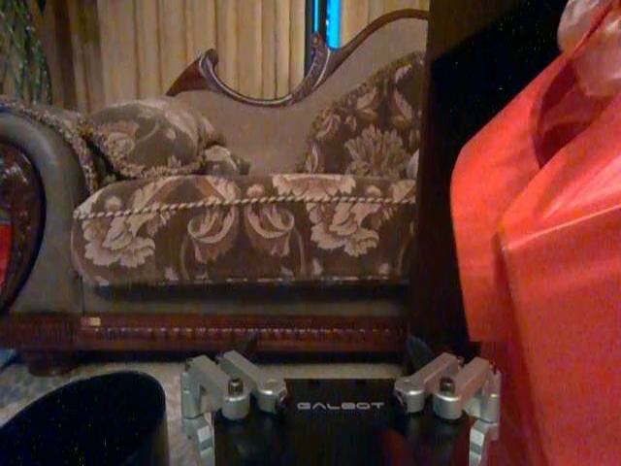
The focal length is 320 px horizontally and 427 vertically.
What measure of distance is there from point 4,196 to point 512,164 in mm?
1175

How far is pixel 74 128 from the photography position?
2.939 ft

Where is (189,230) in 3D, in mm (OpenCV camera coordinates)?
(-332, -17, 840)

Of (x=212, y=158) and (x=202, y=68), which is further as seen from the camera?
(x=202, y=68)

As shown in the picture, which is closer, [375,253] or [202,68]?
[375,253]

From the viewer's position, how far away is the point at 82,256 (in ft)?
2.734

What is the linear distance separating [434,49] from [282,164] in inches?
45.79

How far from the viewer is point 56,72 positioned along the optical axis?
218.3 cm

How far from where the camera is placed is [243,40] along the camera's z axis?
2181 millimetres

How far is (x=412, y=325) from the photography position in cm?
58.1

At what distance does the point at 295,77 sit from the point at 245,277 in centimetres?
166.3

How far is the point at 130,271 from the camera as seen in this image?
2.748 ft

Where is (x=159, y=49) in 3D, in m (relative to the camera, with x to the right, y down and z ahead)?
(-1.087, -0.997, 2.199)

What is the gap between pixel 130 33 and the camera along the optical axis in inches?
85.43

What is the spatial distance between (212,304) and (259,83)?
1.625 m

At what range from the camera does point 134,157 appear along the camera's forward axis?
0.924 metres

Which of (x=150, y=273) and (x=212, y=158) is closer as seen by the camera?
(x=150, y=273)

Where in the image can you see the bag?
(543, 251)
